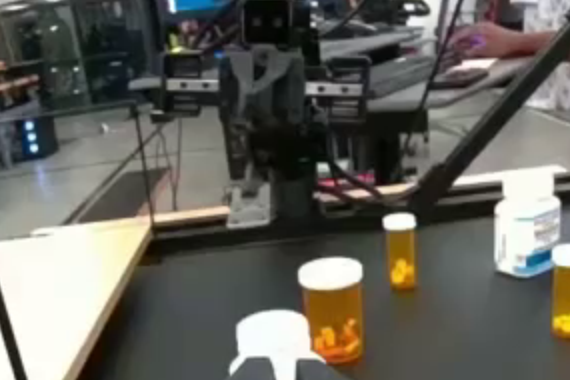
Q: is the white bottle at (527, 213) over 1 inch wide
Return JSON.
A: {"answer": true}
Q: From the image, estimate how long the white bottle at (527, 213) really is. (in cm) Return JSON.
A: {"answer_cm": 8.9}
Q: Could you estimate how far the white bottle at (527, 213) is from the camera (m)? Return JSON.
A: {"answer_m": 0.532}
